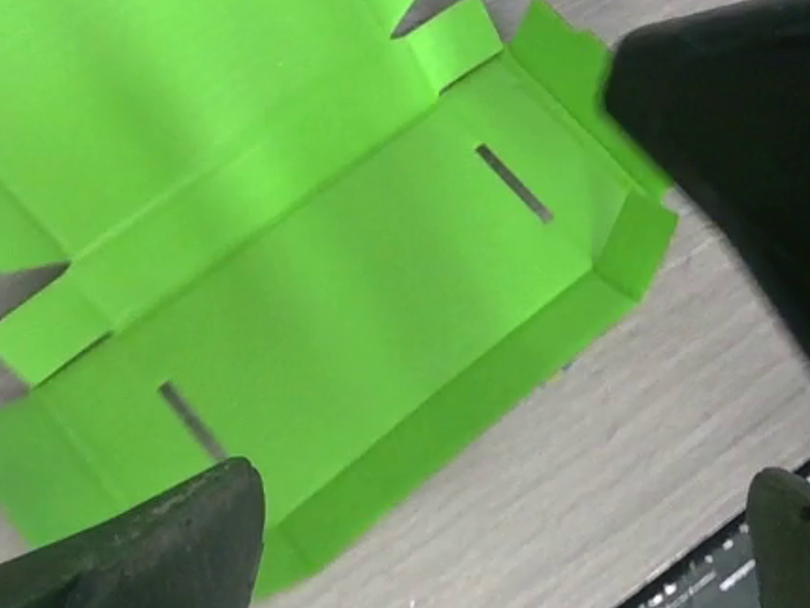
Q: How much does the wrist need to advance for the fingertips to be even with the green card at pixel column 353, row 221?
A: about 12.3 centimeters
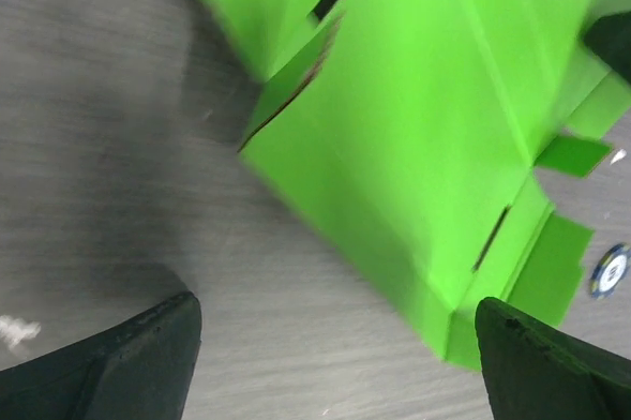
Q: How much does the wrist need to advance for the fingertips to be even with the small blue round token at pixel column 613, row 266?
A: about 10.2 centimeters
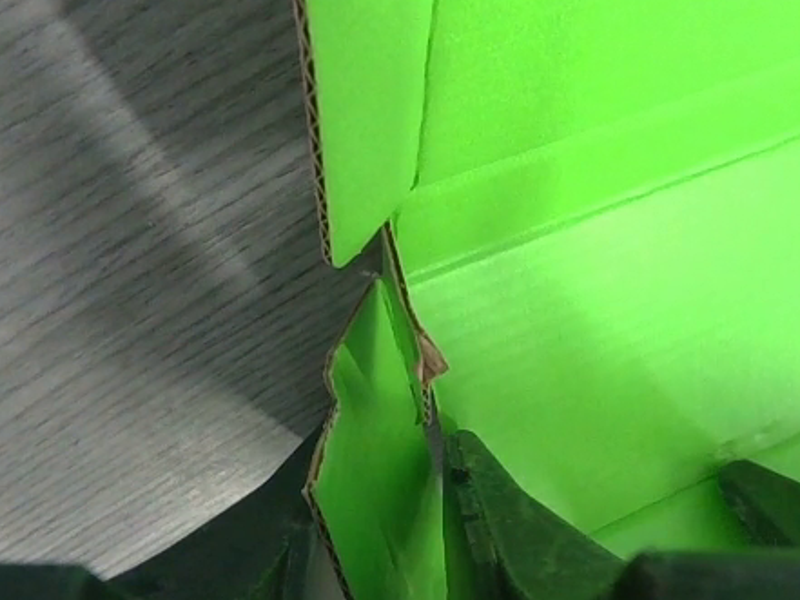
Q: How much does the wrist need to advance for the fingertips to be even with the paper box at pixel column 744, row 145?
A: about 3.6 centimeters
